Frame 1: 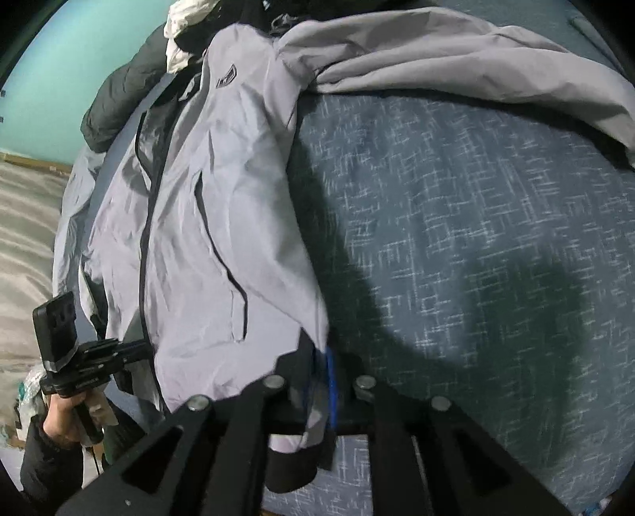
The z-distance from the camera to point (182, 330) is 191 millimeters.
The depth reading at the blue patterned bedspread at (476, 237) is 108 millimeters.
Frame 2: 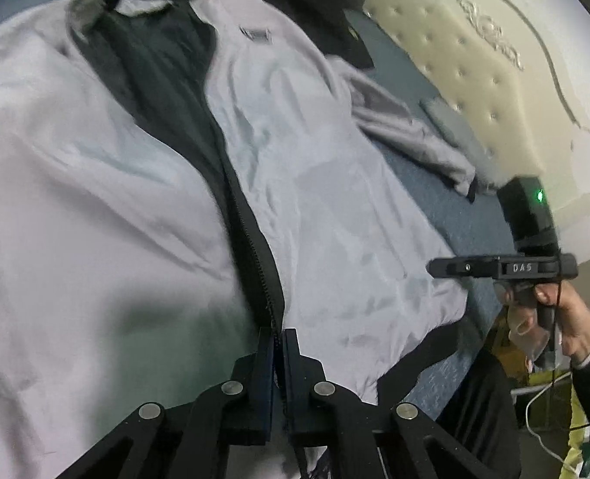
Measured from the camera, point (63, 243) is 97 millimeters away.
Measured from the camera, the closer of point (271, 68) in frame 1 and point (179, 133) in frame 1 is point (271, 68) in frame 1.
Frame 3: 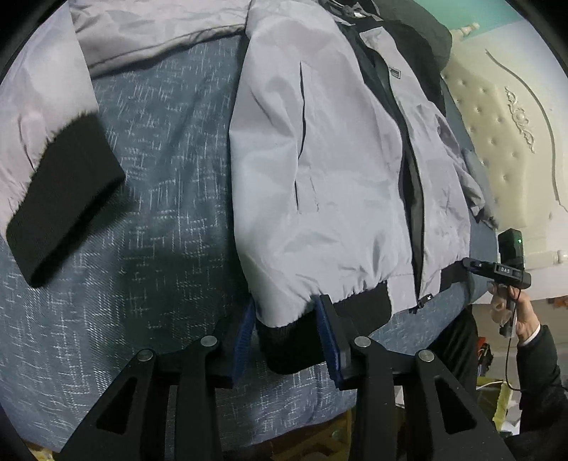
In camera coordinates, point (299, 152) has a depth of 143 millimeters.
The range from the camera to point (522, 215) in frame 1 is 94 millimeters.
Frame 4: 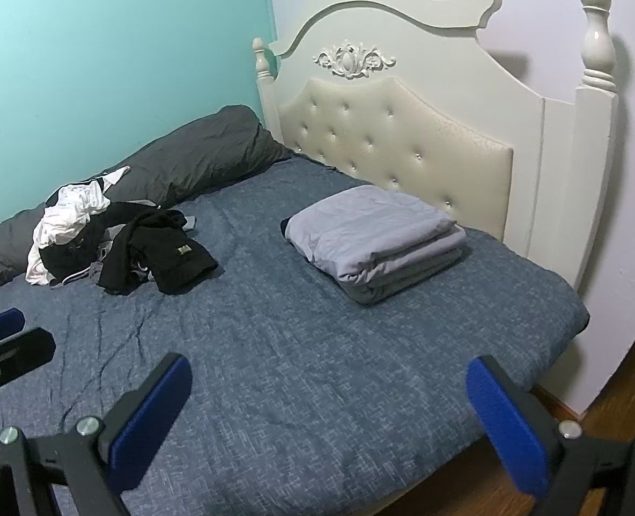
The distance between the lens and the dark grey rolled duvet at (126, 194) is 976 millimeters.
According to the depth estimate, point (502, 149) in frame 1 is 105 millimeters from the camera.
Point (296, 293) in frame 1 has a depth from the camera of 120 millimeters.
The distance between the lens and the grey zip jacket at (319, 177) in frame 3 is 154 millimeters.
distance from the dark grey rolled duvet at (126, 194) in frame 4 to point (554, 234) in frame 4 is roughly 1225 millimeters
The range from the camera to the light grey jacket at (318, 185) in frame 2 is 201 millimeters.
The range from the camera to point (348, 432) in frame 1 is 64 millimeters.
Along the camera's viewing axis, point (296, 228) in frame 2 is 172 millimeters out.
